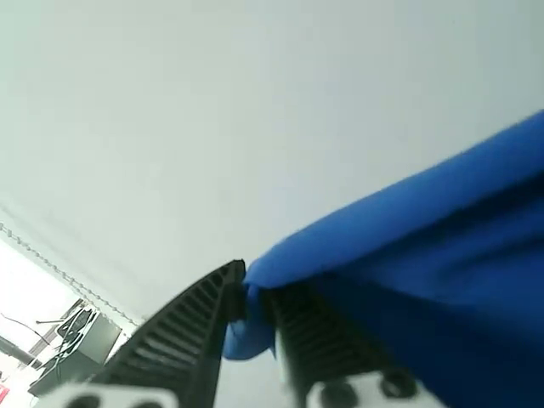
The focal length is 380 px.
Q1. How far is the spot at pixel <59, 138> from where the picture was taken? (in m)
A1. 0.472

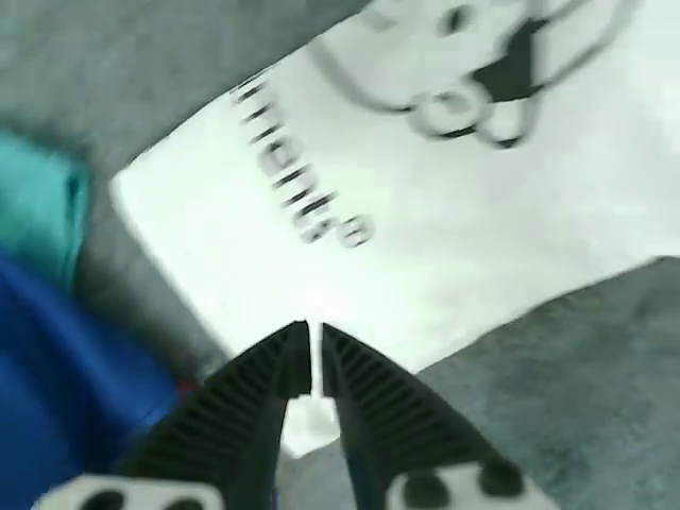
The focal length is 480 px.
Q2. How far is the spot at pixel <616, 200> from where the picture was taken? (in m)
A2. 0.204

